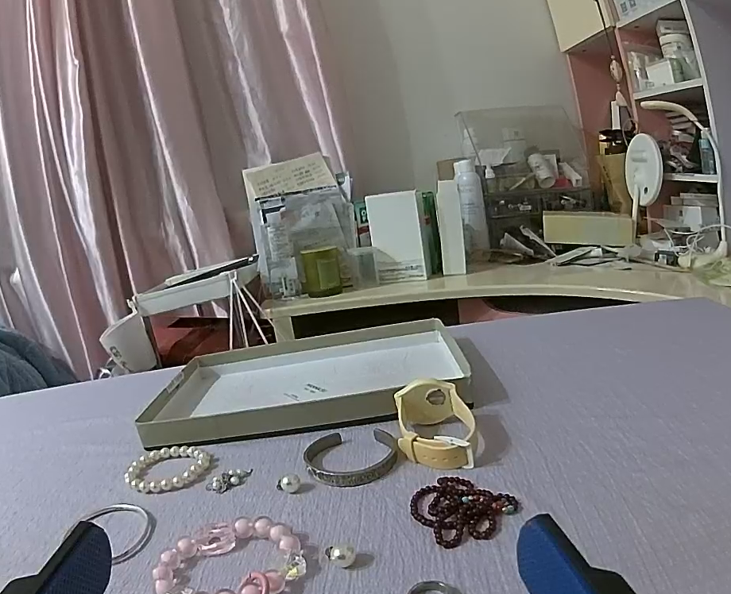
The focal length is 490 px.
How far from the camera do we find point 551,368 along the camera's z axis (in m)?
0.443

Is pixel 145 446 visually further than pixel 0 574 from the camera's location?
Yes

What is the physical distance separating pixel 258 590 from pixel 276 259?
0.807 m

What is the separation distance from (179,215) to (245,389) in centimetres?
87.8

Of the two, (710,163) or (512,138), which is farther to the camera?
(512,138)

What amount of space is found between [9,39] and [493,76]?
1450 mm

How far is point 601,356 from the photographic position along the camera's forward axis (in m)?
0.453

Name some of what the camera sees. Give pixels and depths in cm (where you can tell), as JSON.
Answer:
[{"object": "silver bangle", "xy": [126, 534]}, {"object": "pink bead bracelet", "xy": [230, 575]}, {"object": "metal cuff", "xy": [350, 467], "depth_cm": 32.8}, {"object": "pearl bracelet", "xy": [168, 467]}, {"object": "yellow watch", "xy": [434, 422], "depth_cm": 36.8}, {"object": "shallow grey tray", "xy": [284, 422], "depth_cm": 38.5}]

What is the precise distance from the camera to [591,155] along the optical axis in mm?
1253

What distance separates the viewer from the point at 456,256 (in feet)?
3.341

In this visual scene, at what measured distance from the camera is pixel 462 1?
1.220 meters

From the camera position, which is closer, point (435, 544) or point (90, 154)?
point (435, 544)

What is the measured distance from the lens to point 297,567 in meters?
0.224

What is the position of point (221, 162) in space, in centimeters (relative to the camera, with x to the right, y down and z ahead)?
(-37.6, -37.3, 125.0)

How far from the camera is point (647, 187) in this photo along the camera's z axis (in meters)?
0.971

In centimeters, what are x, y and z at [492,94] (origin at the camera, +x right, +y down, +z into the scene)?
(36.1, -57.9, 127.0)

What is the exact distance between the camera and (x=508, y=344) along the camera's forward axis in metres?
0.525

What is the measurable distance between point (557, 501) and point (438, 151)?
3.840 feet
